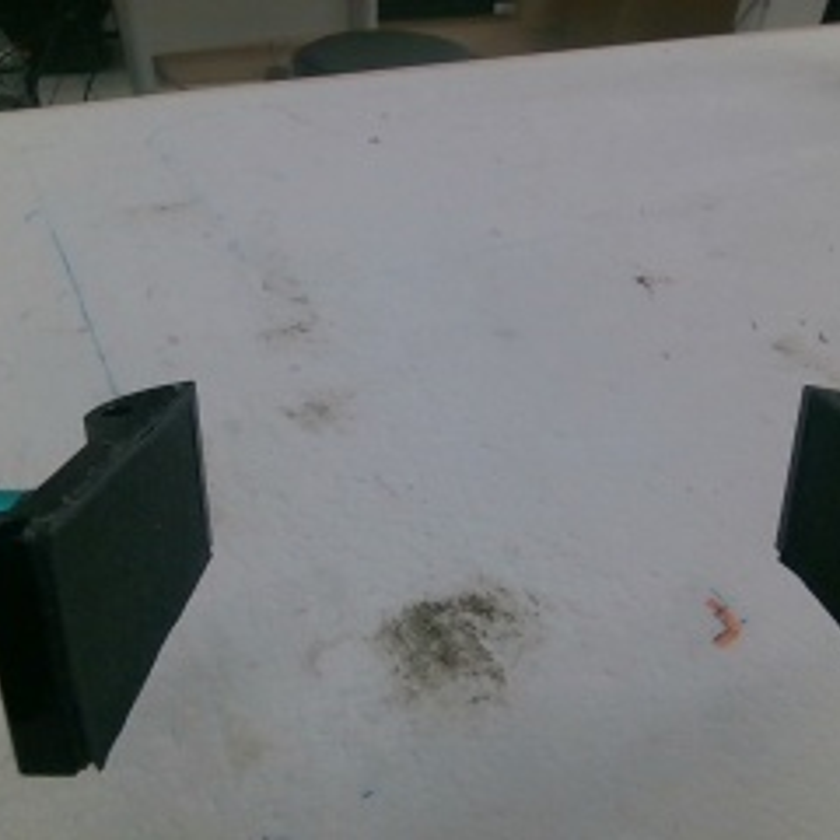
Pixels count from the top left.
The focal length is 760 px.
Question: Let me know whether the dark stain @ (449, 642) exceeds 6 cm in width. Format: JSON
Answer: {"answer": false}

